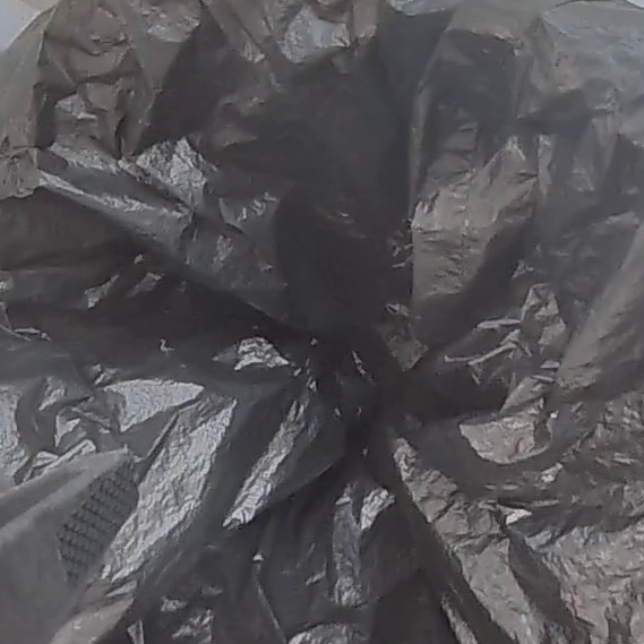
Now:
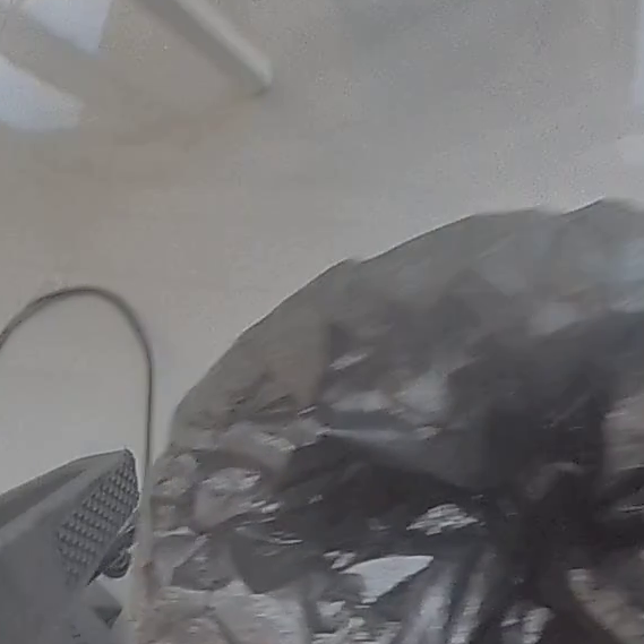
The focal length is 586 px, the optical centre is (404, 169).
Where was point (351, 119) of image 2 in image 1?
out of view
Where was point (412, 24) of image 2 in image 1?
out of view
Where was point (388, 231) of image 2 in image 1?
hidden
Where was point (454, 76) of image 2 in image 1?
out of view
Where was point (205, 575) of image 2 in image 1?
out of view
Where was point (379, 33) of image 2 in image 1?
out of view
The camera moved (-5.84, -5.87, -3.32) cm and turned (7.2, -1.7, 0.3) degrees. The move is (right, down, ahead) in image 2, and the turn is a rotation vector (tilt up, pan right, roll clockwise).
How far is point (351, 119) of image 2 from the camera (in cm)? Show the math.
In image 1: out of view, so can't triangulate
Depth by eye ≈ 45.7 cm
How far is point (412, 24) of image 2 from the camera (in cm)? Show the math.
In image 1: out of view, so can't triangulate
Depth by eye ≈ 46.6 cm
